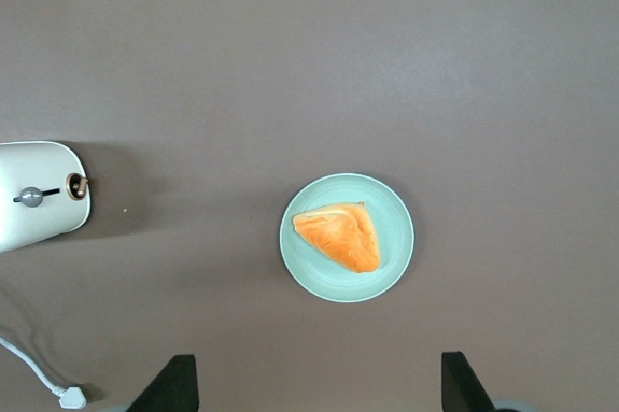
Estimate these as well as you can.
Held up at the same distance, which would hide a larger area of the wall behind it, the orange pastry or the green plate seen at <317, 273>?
The green plate

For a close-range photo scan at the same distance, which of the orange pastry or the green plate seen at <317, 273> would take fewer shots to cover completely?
The orange pastry

